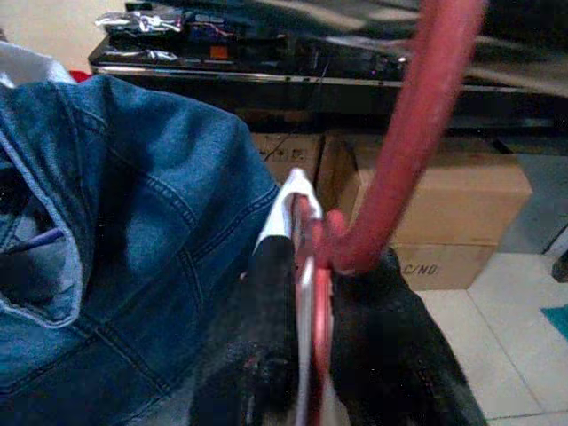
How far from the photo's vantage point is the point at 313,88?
65.5 centimetres

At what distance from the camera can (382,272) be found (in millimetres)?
67

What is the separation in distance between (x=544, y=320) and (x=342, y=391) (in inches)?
50.75

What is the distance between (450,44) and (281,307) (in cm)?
4.8

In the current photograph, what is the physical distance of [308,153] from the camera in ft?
3.326

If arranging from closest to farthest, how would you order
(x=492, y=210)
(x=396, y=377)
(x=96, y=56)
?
(x=396, y=377) < (x=96, y=56) < (x=492, y=210)

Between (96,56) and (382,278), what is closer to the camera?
(382,278)

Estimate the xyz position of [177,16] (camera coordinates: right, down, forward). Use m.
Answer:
(-0.216, -0.385, 0.715)

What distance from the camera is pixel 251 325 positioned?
6.1 centimetres

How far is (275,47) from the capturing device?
73.0cm

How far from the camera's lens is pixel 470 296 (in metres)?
1.113

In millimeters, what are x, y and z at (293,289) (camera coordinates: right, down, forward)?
(2, 15, 68)

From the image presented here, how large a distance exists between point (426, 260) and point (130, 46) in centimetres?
90.3

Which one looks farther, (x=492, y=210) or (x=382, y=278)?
(x=492, y=210)

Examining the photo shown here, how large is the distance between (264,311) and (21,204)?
0.152 m

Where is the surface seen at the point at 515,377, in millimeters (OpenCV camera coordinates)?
(598, 438, 935)

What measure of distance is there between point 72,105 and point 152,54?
0.576 meters

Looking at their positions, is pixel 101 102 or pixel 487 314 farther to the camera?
pixel 487 314

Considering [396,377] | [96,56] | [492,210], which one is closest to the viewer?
[396,377]

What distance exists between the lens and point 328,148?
1002 millimetres

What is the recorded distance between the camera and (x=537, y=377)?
36.92 inches

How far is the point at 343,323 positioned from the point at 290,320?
10 mm

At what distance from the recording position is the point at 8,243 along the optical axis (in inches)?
6.19
